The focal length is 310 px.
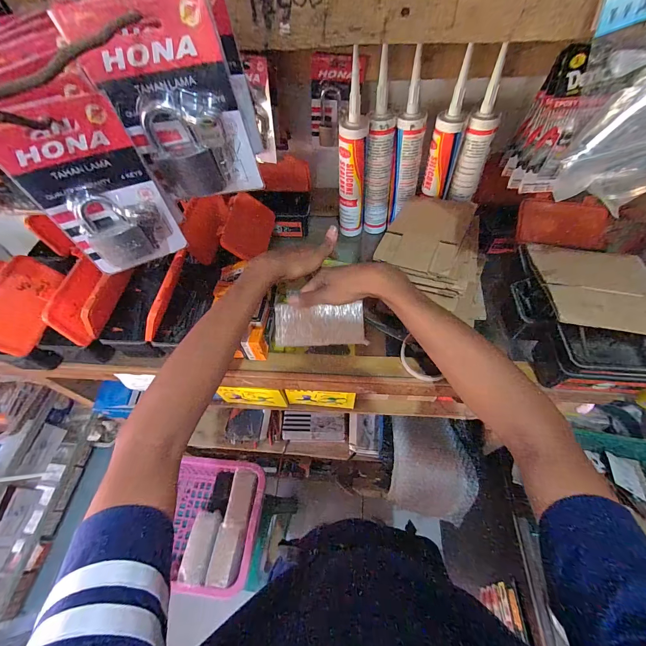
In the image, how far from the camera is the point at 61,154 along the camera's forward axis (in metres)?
0.170

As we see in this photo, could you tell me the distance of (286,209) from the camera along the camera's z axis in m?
0.641

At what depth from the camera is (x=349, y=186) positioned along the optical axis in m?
0.548

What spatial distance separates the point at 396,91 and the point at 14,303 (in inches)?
25.10

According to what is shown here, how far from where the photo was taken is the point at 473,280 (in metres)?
0.482

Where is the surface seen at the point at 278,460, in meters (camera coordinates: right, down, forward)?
(-0.193, 0.599, 1.337)

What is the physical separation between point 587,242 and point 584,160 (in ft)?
1.170

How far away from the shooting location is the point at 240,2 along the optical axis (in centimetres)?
20.9

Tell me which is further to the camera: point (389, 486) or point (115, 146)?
point (389, 486)

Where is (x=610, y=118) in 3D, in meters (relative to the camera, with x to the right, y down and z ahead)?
(0.209, -0.149, 0.223)

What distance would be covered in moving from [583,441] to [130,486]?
2.903 feet

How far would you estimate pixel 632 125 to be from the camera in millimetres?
220

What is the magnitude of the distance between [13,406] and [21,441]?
0.399 feet

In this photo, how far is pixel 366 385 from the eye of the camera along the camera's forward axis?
48.8 centimetres

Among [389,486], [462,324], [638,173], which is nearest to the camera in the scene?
[638,173]

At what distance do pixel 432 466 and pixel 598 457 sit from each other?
35.5 centimetres

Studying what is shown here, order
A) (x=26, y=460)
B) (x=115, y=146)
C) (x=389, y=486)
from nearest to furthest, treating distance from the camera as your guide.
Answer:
(x=115, y=146) < (x=389, y=486) < (x=26, y=460)

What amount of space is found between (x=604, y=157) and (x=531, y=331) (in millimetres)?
280

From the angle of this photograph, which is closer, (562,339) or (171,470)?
(171,470)

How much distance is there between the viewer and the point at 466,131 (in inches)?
19.13

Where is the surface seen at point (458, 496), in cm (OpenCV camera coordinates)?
(30.5, 39.0, 68.7)

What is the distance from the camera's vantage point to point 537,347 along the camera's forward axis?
17.69 inches

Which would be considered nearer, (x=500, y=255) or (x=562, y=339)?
(x=562, y=339)
